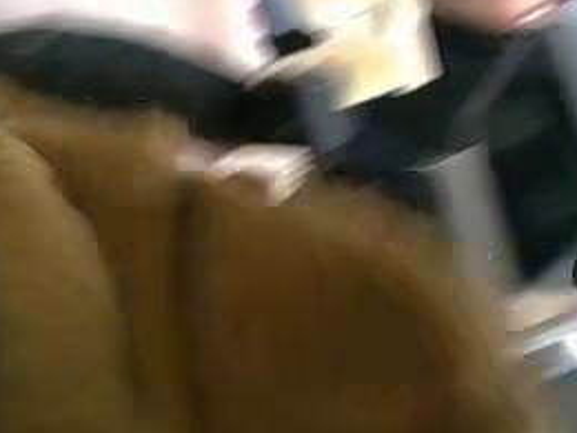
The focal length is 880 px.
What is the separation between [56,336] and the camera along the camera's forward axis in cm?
8.5

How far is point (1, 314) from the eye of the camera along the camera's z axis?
0.084 metres

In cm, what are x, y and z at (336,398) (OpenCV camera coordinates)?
(0.5, 2.0, 9.3)

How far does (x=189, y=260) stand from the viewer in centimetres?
9.9

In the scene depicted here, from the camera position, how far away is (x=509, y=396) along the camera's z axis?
0.306 feet

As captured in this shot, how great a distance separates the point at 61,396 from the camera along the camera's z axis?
8.3cm

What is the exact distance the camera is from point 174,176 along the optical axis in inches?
4.09

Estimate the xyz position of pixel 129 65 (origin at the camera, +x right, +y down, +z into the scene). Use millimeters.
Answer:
(-31, -29, 166)

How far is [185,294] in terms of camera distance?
98 mm

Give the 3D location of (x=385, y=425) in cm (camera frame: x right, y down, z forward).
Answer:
(1.0, 2.2, 9.3)

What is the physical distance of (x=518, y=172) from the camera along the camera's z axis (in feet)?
0.519

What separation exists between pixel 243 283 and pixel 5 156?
0.099ft

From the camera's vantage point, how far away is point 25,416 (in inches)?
3.21
